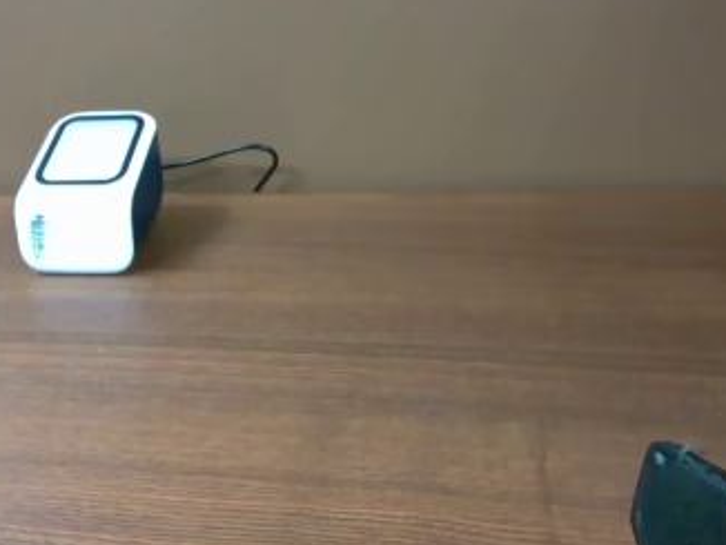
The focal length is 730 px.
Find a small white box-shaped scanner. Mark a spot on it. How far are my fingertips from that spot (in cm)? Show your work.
Where the fingertips would meet: at (285, 474), depth ≈ 9.5 cm
Small white box-shaped scanner: at (87, 196), depth ≈ 51.2 cm
Ahead = object depth - fingertip depth = 51.2 - 9.5 = 41.7 cm
Right of the fingertips ≈ -14.1 cm
Down from the fingertips ≈ -4.3 cm
Straight-line distance = sqrt(ahead^2 + right^2 + down^2) = sqrt(41.7^2 + (-14.1)^2 + (-4.3)^2) = 44.2 cm
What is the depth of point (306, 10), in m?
0.583
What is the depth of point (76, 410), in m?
0.392
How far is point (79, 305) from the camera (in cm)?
49.0
